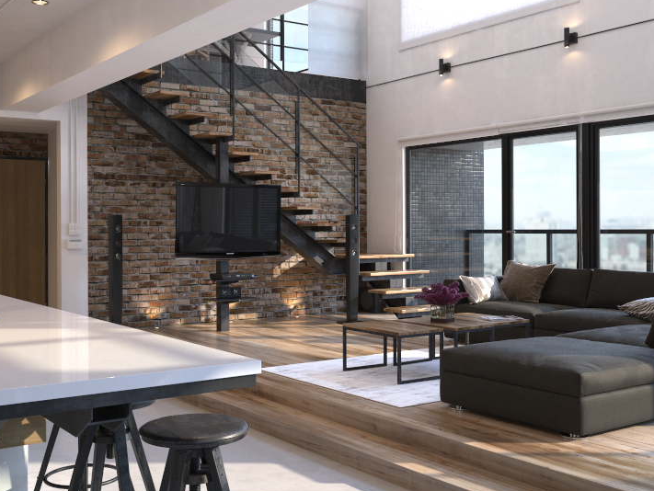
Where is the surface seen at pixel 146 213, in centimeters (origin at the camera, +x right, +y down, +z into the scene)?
(-194, -34, 873)

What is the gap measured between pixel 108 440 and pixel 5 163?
24.0ft

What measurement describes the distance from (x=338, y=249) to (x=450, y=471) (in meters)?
6.43

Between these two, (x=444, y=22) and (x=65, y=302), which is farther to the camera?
(x=444, y=22)

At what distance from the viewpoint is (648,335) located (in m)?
4.86

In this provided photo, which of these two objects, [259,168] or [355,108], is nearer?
[259,168]

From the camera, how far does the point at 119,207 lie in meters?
8.55

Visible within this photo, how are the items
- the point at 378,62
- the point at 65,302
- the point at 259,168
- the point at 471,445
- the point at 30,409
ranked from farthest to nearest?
1. the point at 378,62
2. the point at 259,168
3. the point at 65,302
4. the point at 471,445
5. the point at 30,409

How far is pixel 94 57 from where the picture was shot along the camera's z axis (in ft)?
18.8

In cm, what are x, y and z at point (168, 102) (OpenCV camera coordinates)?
(-160, -145, 819)

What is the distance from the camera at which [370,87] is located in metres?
10.4

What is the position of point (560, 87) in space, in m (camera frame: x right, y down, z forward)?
(2.29, -1.55, 8.00)

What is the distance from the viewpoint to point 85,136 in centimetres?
833

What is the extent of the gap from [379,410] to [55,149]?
20.8 feet

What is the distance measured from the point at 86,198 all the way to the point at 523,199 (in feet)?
14.9

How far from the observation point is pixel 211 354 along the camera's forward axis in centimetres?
230

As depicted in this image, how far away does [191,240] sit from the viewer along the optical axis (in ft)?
26.3

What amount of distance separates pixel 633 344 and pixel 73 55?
442 centimetres

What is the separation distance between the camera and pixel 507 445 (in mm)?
3995

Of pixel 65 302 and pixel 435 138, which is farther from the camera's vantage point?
pixel 435 138

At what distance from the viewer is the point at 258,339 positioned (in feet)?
25.5

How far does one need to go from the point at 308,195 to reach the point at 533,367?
5.97 m

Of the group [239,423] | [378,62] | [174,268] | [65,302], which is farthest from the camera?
[378,62]
